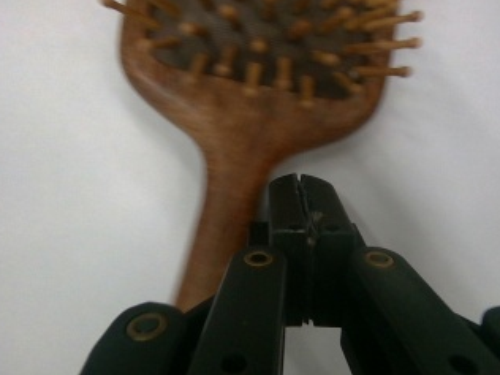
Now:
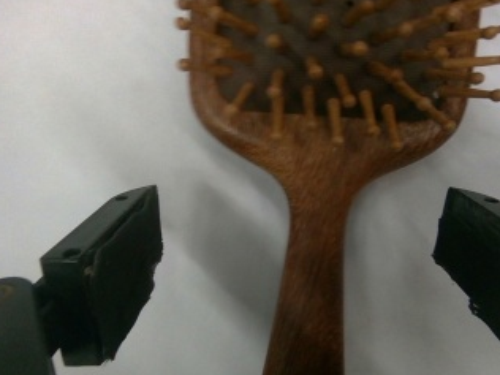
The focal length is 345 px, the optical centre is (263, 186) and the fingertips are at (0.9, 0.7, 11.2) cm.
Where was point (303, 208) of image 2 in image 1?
[219, 171]
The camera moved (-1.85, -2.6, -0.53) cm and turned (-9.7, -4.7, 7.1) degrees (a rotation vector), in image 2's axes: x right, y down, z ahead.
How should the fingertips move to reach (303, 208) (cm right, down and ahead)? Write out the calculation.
In image 1: (219, 171)
Lens distortion: small
Without the rotation = (219, 171) rotated by (9.7, 4.7, -7.1) degrees = (242, 116)
Disparity in y = 116 - 208 = -92 px
Pixels from centre = 116 - 186 = -70 px
Depth = (focal length × move down - pixels from centre × move ahead) / disparity = (345 × (-2.6) - (-70) × (-0.53)) / (-92) = (-897 - 37.1) / (-92) = -934.1 / (-92) = 10.2 cm
Right of the camera = (x - centre x) × depth / focal length = (303 - 263) × 10.2 / 345 = 1.2 cm
Down from the camera = (y - centre y) × depth / focal length = (208 - 186) × 10.2 / 345 = 0.7 cm
Offset = (right, down, depth) - fingertips = (1.2, 0.7, 10.2) - (0.9, 0.7, 11.2) = (0.3, 0.0, -1.0) cm
Is that point where the fingertips would close? yes
